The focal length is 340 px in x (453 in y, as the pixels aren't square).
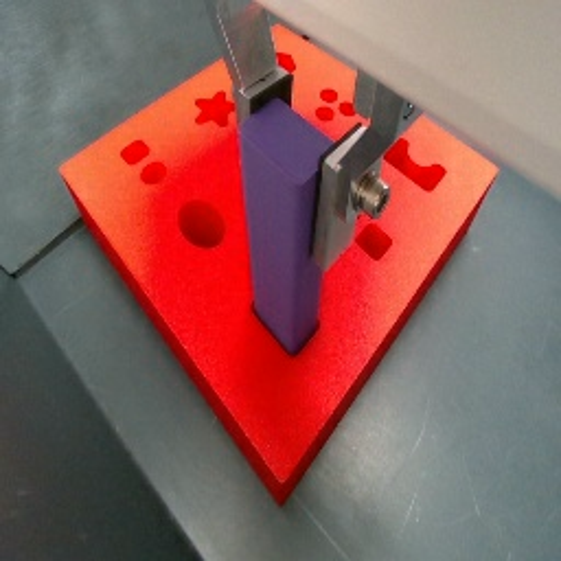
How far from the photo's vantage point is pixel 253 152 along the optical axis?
0.118m

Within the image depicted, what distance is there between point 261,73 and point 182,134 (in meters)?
0.155

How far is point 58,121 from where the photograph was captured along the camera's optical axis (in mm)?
279

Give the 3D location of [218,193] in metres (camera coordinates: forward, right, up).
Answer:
(0.234, -0.038, 0.045)

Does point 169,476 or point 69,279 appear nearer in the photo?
point 169,476

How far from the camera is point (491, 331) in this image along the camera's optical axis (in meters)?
0.244

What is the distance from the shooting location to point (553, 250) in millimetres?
275

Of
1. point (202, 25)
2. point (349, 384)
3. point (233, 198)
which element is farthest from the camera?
point (202, 25)

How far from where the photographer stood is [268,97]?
4.97 inches

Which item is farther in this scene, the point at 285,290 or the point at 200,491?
the point at 200,491

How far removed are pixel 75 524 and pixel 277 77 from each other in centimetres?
15.1

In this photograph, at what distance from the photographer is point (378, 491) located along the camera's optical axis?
0.199m

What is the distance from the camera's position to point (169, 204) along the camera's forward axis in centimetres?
22.9

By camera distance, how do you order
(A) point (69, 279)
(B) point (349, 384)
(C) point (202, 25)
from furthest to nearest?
(C) point (202, 25) → (A) point (69, 279) → (B) point (349, 384)

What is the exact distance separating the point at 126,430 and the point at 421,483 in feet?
0.596

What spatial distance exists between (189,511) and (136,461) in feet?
0.133

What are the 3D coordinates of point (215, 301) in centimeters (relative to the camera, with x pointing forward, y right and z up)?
(19.7, -3.3, -0.8)

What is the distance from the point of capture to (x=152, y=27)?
0.316m

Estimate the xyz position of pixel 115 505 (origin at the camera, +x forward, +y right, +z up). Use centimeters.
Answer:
(16.3, -7.6, -8.0)

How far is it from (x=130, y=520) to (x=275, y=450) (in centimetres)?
7.5

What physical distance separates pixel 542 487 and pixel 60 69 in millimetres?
406

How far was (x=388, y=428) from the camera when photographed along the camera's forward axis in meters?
0.215

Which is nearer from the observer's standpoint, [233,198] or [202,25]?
[233,198]
